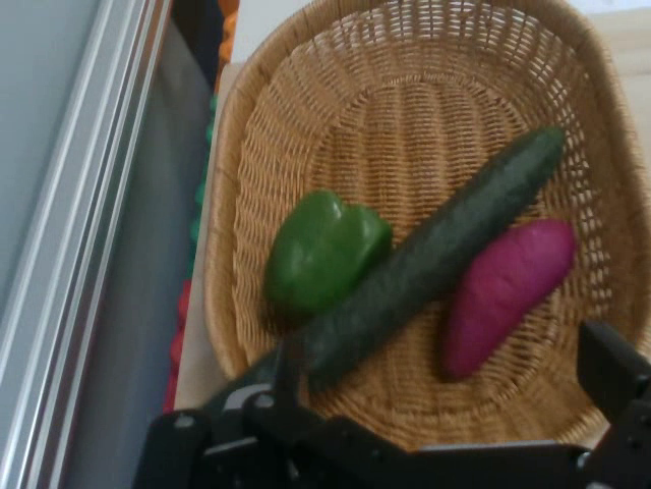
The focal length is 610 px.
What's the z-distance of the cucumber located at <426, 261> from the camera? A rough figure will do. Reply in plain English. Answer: I'd estimate 355 mm.
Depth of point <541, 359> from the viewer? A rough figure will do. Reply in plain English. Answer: About 372 mm.
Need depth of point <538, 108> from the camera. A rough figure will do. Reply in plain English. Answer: The camera is 447 mm from point <538, 108>.
